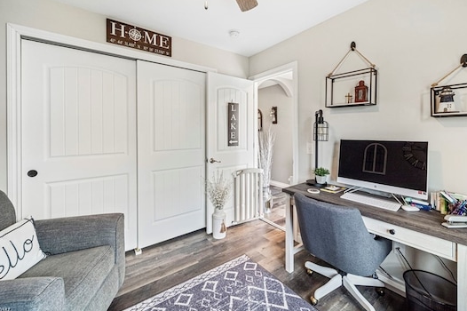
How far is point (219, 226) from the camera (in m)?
2.48
